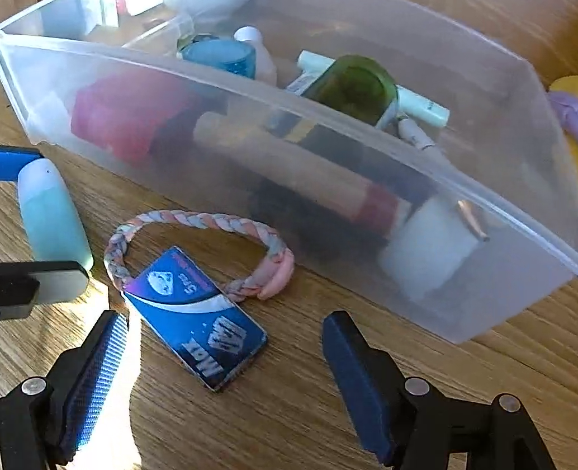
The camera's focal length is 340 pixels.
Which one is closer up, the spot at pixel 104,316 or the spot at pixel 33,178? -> spot at pixel 104,316
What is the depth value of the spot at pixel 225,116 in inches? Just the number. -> 3.7
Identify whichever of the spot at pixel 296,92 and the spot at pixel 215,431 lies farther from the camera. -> spot at pixel 296,92
